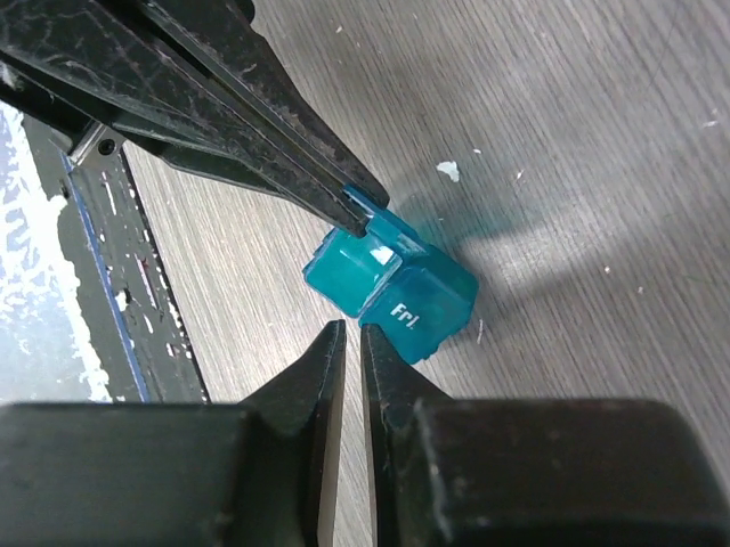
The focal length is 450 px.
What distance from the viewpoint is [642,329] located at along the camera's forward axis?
0.147 meters

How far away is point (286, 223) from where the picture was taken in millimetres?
224

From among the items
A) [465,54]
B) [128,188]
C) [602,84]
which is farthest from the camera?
[128,188]

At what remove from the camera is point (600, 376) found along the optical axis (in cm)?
15.5

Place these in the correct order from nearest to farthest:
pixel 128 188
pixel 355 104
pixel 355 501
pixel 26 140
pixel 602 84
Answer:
pixel 602 84 < pixel 355 104 < pixel 355 501 < pixel 128 188 < pixel 26 140

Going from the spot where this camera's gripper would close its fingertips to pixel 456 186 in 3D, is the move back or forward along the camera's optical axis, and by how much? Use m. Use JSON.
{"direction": "forward", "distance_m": 0.026}

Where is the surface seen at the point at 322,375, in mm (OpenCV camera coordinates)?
(-8, 21, 97)

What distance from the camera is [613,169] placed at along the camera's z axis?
5.77 inches

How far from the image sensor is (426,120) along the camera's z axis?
17.9 centimetres

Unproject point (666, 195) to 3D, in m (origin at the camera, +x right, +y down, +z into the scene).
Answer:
(0.097, -0.026, 0.140)

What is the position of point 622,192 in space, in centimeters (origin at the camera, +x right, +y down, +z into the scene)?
(8.6, -2.8, 14.6)

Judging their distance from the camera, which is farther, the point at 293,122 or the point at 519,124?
the point at 519,124

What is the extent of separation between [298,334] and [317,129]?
13.7cm

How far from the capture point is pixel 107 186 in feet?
1.006

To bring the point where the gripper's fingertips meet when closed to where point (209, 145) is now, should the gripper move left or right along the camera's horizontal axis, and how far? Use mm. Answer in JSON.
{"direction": "left", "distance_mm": 34}

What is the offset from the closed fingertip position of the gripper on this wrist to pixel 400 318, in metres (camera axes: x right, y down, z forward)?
(0.017, -0.004, 0.010)

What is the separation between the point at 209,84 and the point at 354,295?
0.265ft

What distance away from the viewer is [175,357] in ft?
0.939

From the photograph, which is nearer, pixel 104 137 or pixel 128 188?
pixel 104 137

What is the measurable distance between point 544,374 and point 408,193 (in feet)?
0.290

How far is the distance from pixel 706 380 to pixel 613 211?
0.060 metres

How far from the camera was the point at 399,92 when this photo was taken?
0.184 meters

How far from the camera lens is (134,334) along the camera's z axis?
30.7cm

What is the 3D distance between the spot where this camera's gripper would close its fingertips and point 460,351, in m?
0.056

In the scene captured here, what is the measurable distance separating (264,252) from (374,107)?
93 millimetres

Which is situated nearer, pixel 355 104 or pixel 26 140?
pixel 355 104
